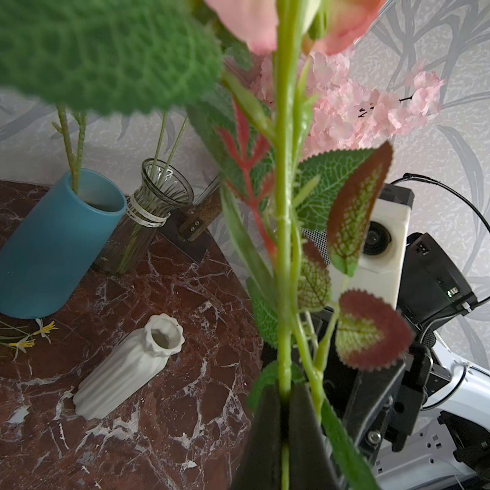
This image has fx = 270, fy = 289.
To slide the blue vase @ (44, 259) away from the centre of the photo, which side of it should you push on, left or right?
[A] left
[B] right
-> [B]
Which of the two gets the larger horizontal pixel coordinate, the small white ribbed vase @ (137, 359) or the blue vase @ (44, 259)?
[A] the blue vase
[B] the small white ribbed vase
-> [B]
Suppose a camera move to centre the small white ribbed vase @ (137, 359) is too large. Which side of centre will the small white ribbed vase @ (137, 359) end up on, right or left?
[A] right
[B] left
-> [A]
